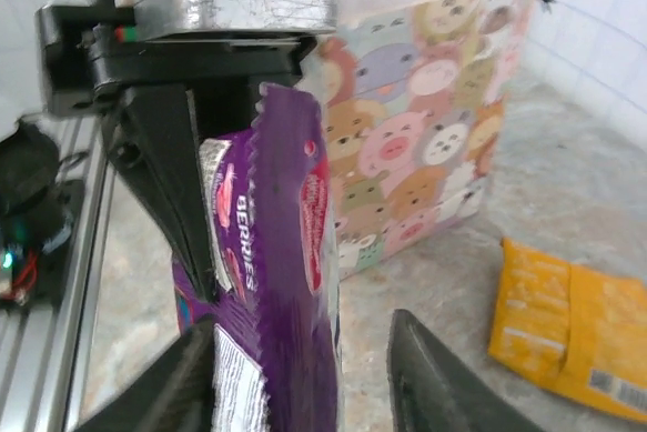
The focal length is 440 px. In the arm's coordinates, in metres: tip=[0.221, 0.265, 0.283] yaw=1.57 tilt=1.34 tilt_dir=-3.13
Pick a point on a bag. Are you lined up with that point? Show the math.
Bag: at (414, 70)
Spot straight below the gripper: below the image
Offset right in the image ~ 0.078 m
Offset up in the image ~ 0.239 m
Image right, in the arm's axes = (cos(yaw), sin(yaw)) = (cos(1.57), sin(1.57)) = (0.001, 1.000)
Image up, in the arm's axes = (-sin(yaw), cos(yaw)) = (-1.000, 0.001)
Move = offset right * image right + offset up * image up = 0.078 * (0.001, 1.000) + 0.239 * (-1.000, 0.001) = (-0.239, 0.078) m
Goal = tip + move = (0.221, 0.265) + (-0.239, 0.078) = (-0.018, 0.343) m
Distance to move = sqrt((-0.239)**2 + 0.078**2) = 0.251 m
Lined up (within 0.02 m)? 0.251 >= 0.02, so no
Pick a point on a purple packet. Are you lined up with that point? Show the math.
Purple packet: at (265, 172)
Spot straight below the gripper: below the image
Offset right in the image ~ -0.006 m
Offset up in the image ~ 0.010 m
Image right, in the arm's axes = (cos(yaw), sin(yaw)) = (cos(1.57), sin(1.57)) = (0.001, 1.000)
Image up, in the arm's axes = (-sin(yaw), cos(yaw)) = (-1.000, 0.001)
Move = offset right * image right + offset up * image up = -0.006 * (0.001, 1.000) + 0.010 * (-1.000, 0.001) = (-0.010, -0.006) m
Goal = tip + move = (0.221, 0.265) + (-0.010, -0.006) = (0.211, 0.259) m
Distance to move = sqrt((-0.010)**2 + (-0.006)**2) = 0.012 m
Lined up (within 0.02 m)? 0.012 < 0.02, so yes
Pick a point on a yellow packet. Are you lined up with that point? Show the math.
Yellow packet: at (569, 330)
Spot straight below the gripper: below the image
Offset right in the image ~ 0.213 m
Offset up in the image ~ 0.148 m
Image right, in the arm's axes = (cos(yaw), sin(yaw)) = (cos(1.57), sin(1.57)) = (0.001, 1.000)
Image up, in the arm's axes = (-sin(yaw), cos(yaw)) = (-1.000, 0.001)
Move = offset right * image right + offset up * image up = 0.213 * (0.001, 1.000) + 0.148 * (-1.000, 0.001) = (-0.148, 0.213) m
Goal = tip + move = (0.221, 0.265) + (-0.148, 0.213) = (0.073, 0.478) m
Distance to move = sqrt((-0.148)**2 + 0.213**2) = 0.259 m
Lined up (within 0.02 m)? 0.259 >= 0.02, so no
